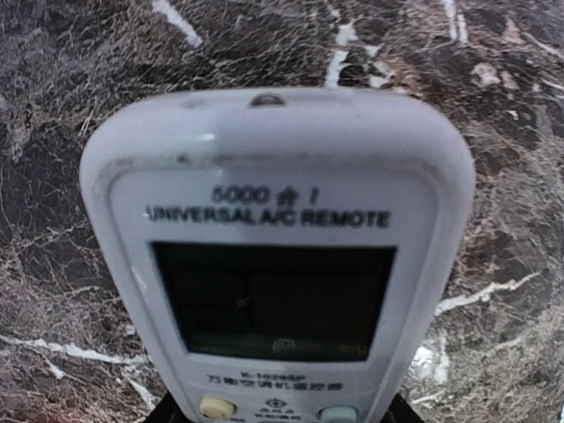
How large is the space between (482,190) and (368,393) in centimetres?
10.6

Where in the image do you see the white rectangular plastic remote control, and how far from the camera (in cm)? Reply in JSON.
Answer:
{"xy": [277, 269], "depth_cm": 4.3}

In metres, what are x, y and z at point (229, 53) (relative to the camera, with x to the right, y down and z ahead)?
(-0.020, -0.060, 0.114)

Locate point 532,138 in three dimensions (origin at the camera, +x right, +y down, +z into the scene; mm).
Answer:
(120, -35, 124)

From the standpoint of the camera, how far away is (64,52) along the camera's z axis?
10.9 centimetres

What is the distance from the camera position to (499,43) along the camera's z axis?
0.120m

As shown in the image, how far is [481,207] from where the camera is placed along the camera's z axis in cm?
12.4

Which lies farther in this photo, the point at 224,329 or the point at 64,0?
the point at 64,0

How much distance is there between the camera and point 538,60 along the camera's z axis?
0.122 metres

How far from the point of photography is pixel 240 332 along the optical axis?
0.050m

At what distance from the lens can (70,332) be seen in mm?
117

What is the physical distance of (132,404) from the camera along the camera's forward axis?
0.394 ft

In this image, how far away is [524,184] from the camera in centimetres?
12.5

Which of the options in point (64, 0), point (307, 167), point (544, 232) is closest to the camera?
point (307, 167)

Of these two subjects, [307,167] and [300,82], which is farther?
[300,82]

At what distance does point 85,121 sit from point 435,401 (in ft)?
0.653

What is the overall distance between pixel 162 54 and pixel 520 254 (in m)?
0.178

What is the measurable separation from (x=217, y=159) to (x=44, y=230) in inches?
4.72
